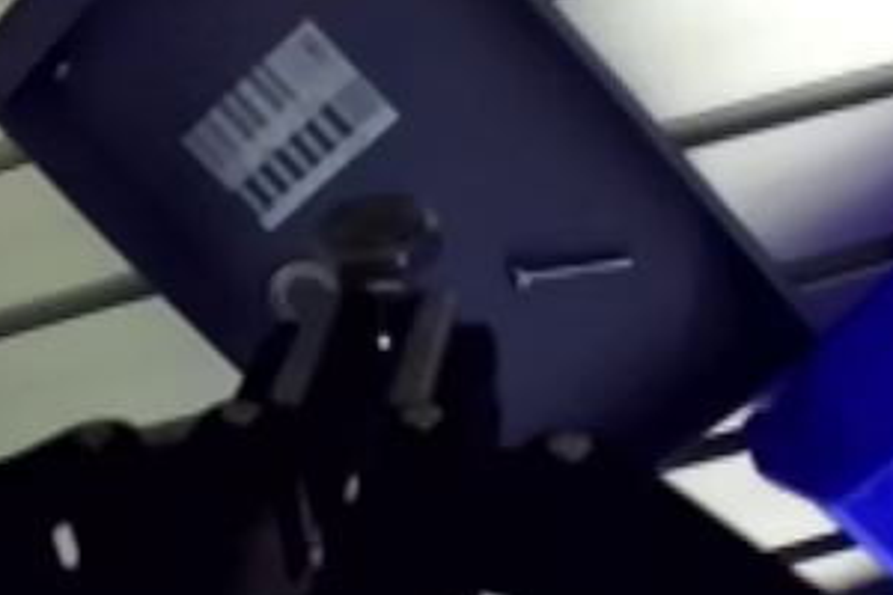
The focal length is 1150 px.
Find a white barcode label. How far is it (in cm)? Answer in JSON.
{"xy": [302, 111], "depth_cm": 29.6}
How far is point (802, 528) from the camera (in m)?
0.361
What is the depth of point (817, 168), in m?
0.316
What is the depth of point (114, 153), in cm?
29.6
